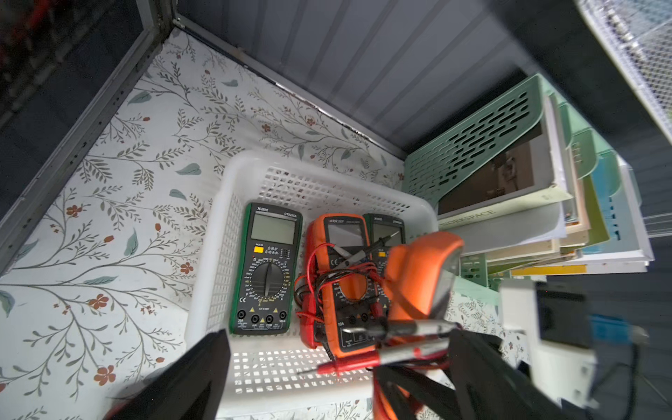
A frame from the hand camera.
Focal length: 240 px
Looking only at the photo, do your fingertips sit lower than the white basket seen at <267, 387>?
No
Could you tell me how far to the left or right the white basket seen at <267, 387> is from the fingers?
Left: 7.2 centimeters
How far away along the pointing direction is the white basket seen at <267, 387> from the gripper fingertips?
8.1 centimeters
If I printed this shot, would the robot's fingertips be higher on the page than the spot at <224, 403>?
Yes
